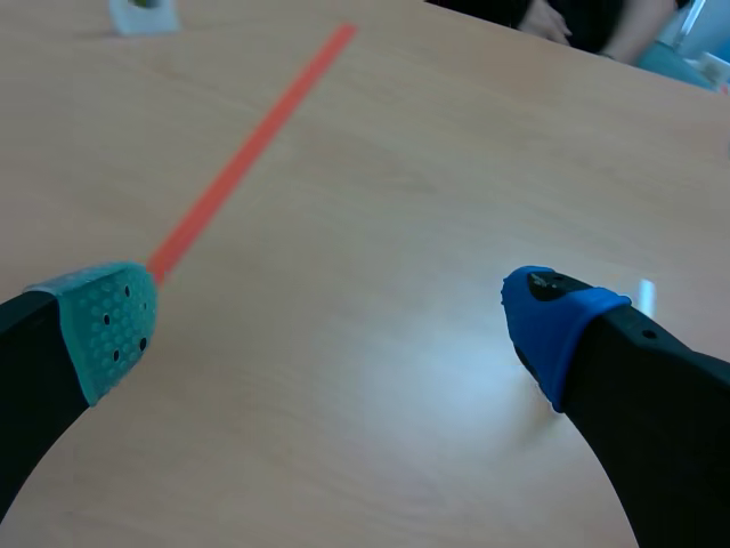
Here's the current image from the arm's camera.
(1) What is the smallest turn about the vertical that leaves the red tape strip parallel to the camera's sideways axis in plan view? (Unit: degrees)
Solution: Roughly 67°
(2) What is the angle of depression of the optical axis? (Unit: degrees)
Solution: Roughly 60°
